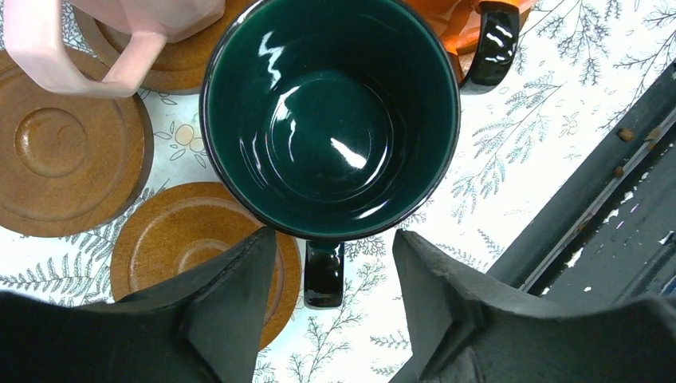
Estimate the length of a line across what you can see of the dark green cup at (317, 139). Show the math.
Physical size ≈ 8.5 cm
Endpoints: (235, 196), (445, 52)
Apparent size = √((445 - 235)² + (196 - 52)²) = 255 px
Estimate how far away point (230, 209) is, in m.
0.199
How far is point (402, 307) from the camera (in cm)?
21.5
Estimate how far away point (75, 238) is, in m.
0.206
